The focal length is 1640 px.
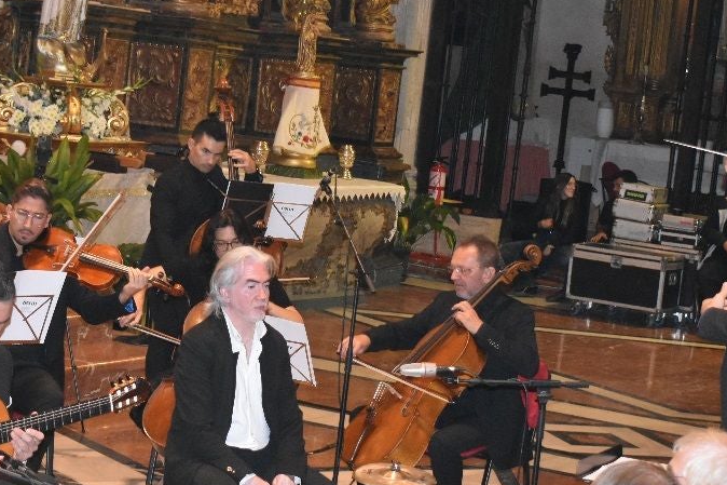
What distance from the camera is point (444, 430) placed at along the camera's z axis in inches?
262

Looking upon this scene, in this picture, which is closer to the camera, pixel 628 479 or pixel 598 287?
pixel 628 479

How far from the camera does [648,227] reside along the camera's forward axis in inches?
560

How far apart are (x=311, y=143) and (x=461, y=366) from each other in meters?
6.67

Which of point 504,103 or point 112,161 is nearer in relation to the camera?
point 112,161

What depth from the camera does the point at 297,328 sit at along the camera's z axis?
6.05m

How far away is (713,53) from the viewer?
15.2m

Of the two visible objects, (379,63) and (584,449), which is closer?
(584,449)

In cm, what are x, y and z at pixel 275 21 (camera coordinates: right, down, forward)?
(-74, -187, 1385)

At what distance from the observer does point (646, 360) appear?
11.8 meters

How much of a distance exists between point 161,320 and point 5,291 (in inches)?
96.5

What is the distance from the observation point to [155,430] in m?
6.49

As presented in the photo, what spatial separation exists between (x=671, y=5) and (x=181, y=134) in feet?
28.8

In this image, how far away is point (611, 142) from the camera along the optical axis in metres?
19.4

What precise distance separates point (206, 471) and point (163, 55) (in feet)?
24.3

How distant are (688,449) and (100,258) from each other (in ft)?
12.8

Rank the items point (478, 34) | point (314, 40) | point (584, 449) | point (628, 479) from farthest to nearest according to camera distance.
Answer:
1. point (478, 34)
2. point (314, 40)
3. point (584, 449)
4. point (628, 479)

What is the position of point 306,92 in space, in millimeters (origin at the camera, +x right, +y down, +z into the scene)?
(-446, -1181, 12894)

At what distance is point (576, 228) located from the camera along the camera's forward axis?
50.0 feet

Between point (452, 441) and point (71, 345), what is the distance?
2.46 m

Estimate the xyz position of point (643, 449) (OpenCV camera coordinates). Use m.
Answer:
(1.49, 1.10, 8.77)

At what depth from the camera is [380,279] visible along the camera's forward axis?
545 inches

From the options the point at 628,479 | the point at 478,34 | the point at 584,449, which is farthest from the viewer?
the point at 478,34
